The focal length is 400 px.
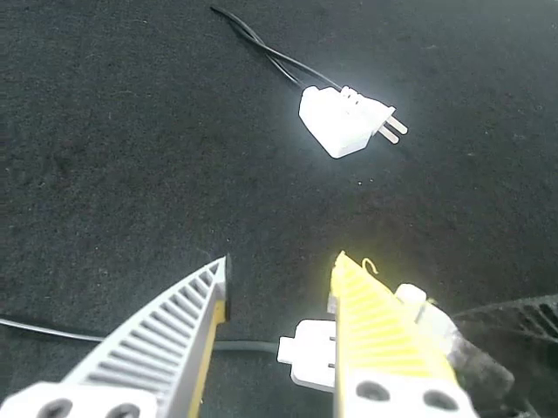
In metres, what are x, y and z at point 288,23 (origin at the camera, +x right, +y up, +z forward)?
(0.017, 0.154, 0.341)

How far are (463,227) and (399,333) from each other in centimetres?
19.1

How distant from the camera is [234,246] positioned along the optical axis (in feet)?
0.732

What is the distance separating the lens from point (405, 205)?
10.05 inches

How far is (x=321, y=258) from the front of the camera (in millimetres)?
227

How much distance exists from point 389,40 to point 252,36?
12.1 cm

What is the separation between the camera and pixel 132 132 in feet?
0.839

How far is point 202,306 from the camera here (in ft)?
0.320

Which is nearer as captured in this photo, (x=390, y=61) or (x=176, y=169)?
(x=176, y=169)

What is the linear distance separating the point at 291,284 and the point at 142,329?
134mm

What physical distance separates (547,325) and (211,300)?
94mm

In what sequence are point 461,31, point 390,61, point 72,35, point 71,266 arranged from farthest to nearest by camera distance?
point 461,31
point 390,61
point 72,35
point 71,266

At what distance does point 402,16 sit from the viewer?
368 millimetres

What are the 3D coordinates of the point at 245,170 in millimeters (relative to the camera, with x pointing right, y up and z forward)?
(-15, 21, 252)

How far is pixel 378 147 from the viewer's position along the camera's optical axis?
0.278 meters

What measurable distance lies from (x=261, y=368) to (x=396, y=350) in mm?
124

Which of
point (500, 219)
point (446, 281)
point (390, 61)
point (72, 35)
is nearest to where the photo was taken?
point (446, 281)

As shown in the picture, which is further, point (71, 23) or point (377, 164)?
point (71, 23)

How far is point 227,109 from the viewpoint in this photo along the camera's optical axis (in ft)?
0.912

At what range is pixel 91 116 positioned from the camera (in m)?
0.259

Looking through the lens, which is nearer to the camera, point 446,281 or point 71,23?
point 446,281

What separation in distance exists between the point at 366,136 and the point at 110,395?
0.229 metres

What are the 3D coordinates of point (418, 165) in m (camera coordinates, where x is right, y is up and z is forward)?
(0.103, 0.026, 0.274)
